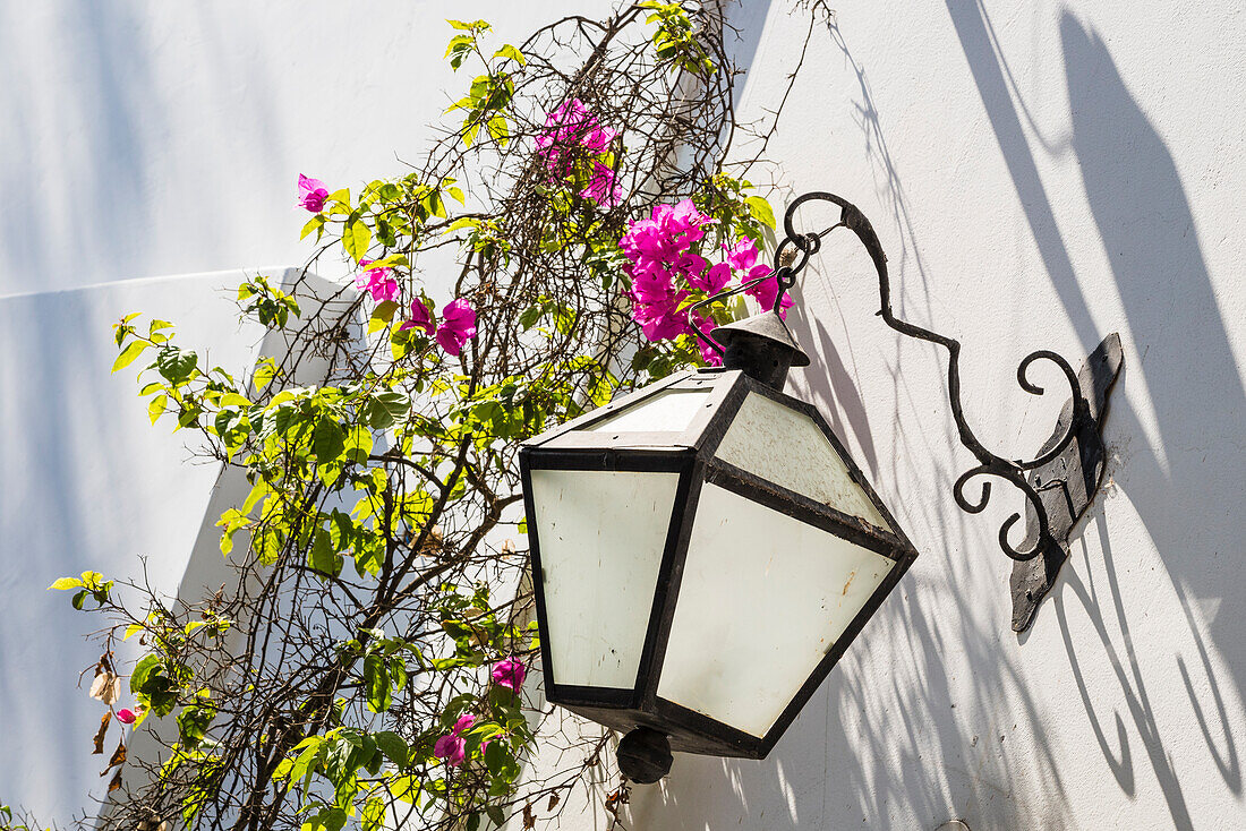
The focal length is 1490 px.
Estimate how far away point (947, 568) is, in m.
1.561
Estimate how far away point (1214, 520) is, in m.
1.238
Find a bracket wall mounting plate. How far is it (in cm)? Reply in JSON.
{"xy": [1067, 480], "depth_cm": 139.5}
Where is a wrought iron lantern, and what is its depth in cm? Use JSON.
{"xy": [730, 538], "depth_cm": 117.1}
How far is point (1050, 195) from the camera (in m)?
1.518
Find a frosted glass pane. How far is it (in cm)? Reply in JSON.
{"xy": [758, 608], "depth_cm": 119.0}
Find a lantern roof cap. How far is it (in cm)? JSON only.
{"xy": [760, 348], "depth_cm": 132.8}
